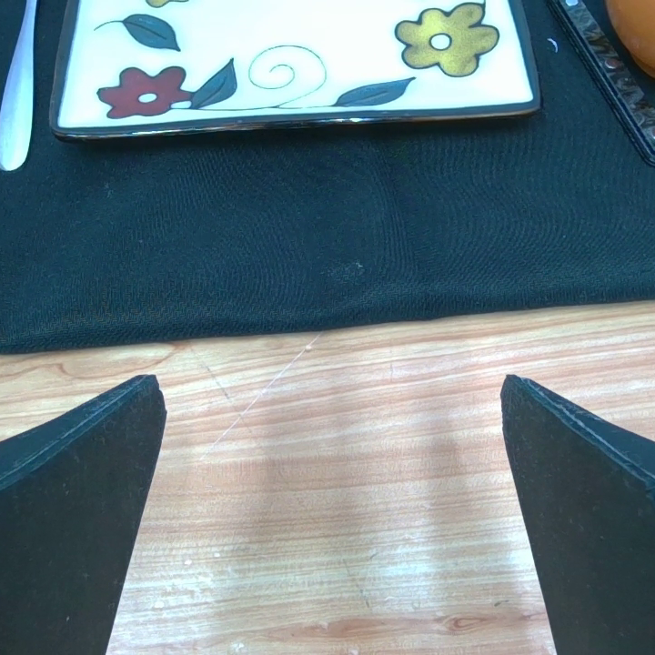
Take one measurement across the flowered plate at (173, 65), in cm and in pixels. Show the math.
True size ≈ 21.2 cm
Edges: (57, 69), (535, 69)
Size in the image = 535 − 57 = 478 px
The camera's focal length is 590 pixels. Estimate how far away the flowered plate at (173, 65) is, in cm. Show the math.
Distance = focal length × true size ÷ size in the image = 590 × 21.2 ÷ 478 = 26.2 cm
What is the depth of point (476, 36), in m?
0.272
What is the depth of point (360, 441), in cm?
21.2
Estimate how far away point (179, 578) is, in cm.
19.3
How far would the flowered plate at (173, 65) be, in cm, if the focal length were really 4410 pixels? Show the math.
Distance = focal length × true size ÷ size in the image = 4410 × 21.2 ÷ 478 = 195.6 cm
